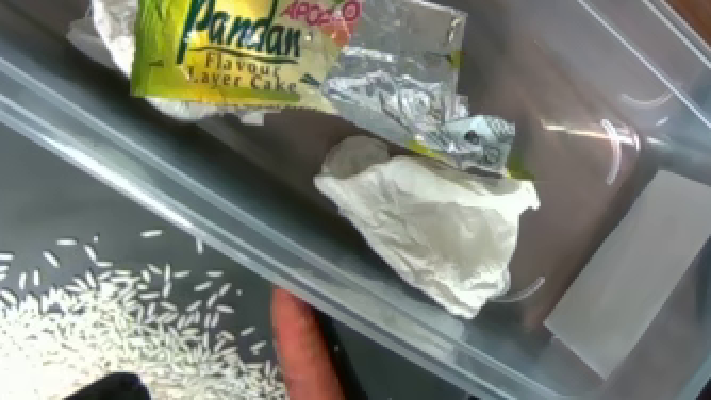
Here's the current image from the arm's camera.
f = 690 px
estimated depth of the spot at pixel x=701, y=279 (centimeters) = 25
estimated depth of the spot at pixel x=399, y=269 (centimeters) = 27
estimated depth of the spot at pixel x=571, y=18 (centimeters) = 27
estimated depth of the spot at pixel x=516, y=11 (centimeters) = 29
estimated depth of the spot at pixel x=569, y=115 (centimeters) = 31
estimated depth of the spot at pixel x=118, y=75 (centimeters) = 26
